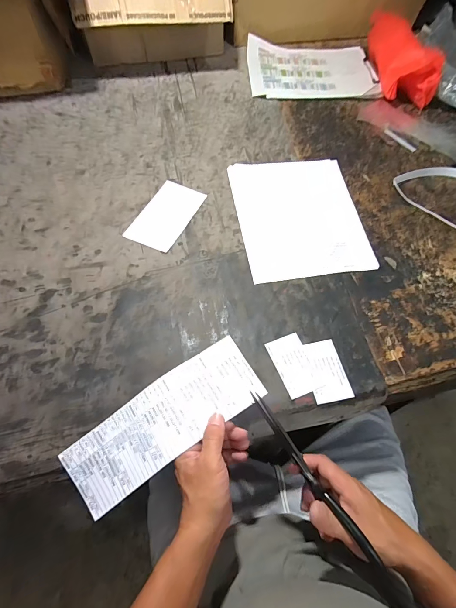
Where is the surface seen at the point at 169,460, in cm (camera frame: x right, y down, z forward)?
(-6.6, 17.9, 35.0)

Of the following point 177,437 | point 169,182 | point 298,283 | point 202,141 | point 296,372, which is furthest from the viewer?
point 202,141

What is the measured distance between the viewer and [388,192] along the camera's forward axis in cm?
62.1

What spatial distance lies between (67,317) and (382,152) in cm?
70.2

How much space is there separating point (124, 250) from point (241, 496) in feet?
1.473

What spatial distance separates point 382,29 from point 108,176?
0.758m

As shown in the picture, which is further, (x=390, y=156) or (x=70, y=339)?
(x=390, y=156)

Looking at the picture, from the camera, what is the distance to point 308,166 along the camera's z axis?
2.152ft

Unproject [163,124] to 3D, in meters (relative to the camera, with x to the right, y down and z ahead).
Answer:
(-0.140, -0.392, 0.707)

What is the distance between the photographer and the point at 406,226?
1.912ft

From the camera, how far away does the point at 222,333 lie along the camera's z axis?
475mm

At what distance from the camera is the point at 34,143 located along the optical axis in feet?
2.150

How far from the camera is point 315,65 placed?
0.823m

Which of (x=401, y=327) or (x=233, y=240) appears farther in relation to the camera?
(x=233, y=240)

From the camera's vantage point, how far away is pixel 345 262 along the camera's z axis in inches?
21.20

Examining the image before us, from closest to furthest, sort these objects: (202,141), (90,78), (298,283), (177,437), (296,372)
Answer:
(177,437)
(296,372)
(298,283)
(202,141)
(90,78)

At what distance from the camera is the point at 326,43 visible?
2.908ft

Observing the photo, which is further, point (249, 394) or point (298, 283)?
point (298, 283)

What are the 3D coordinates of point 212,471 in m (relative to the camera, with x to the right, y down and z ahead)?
(-0.016, 0.179, 0.326)

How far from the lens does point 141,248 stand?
54.6cm

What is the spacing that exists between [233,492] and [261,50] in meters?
1.013

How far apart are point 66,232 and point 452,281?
668mm

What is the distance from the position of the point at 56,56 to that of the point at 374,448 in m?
1.010
